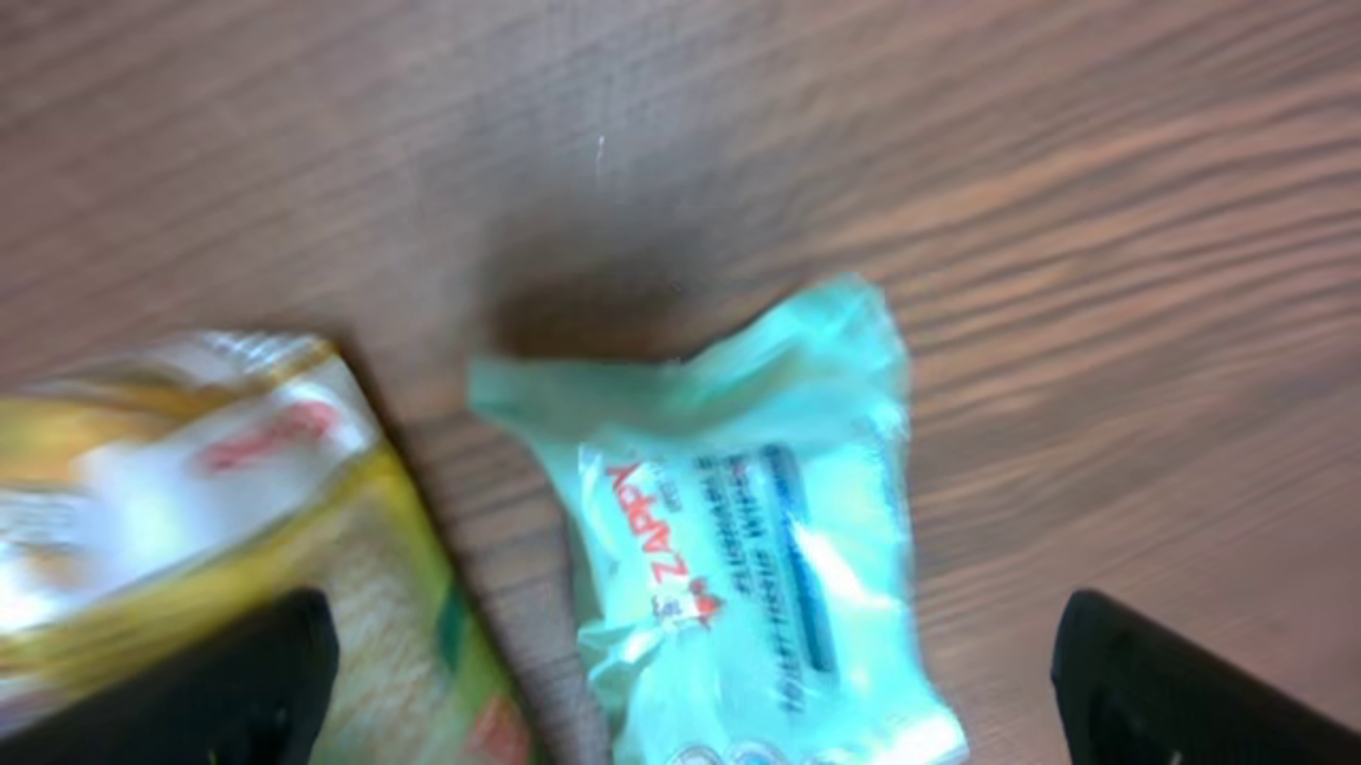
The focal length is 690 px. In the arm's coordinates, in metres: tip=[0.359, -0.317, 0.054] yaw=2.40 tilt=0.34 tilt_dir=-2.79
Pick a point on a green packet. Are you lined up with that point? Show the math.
Green packet: pixel (719, 455)
Where the gripper would land: (654, 553)
Offset right in the image ≈ 0.010 m
Offset up in the image ≈ 0.019 m
Image right, in the arm's axes = (cos(yaw), sin(yaw)) = (cos(2.40), sin(2.40)) = (-0.737, 0.675)
Image up, in the arm's axes = (-sin(yaw), cos(yaw)) = (-0.675, -0.737)
Move = offset right × image right + offset up × image up = 0.010 × (-0.737, 0.675) + 0.019 × (-0.675, -0.737) = (-0.020, -0.007) m
Target = tip + move = (0.359, -0.317) + (-0.020, -0.007) = (0.339, -0.324) m
Distance to move = √((-0.020)² + (-0.007)²) = 0.021 m
Lined up (within 0.02 m)? 0.021 ≥ 0.02, so no
